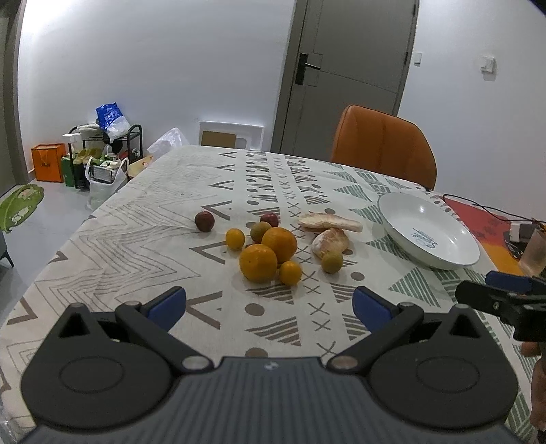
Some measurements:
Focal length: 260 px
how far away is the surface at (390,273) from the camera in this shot ~30.4 cm
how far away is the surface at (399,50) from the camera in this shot ~134.4 cm
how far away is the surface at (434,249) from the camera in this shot ~36.3 cm
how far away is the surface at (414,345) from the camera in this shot ~6.1 cm
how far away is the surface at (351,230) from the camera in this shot ~33.2 cm
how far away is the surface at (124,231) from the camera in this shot ~28.8 cm
